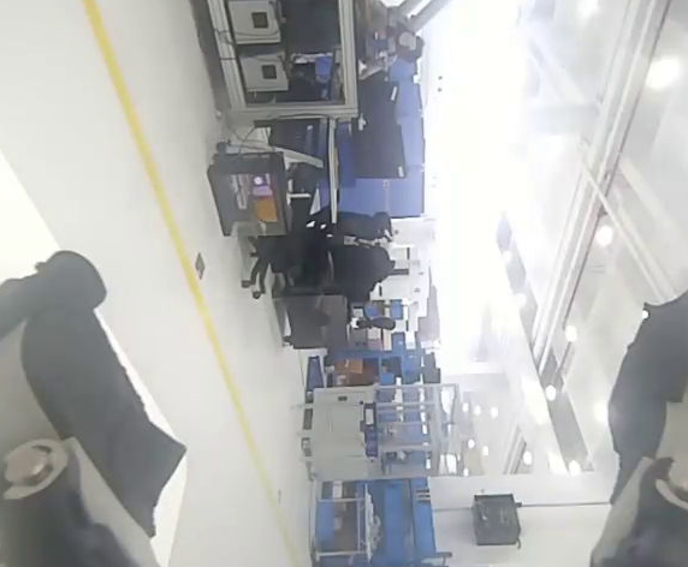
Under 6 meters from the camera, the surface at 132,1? Yes
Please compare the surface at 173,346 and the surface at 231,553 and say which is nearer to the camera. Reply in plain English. Looks like the surface at 173,346.
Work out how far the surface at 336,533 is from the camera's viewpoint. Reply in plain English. Roughly 5.85 meters.
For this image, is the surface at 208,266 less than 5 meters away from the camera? Yes
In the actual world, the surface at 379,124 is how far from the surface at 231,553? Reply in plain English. I get 3.02 meters.
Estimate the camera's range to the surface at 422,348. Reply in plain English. Roughly 6.08 meters.
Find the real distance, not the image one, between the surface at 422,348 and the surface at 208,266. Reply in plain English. The distance is about 3.52 meters.
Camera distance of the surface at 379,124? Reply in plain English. The depth is 3.93 meters.
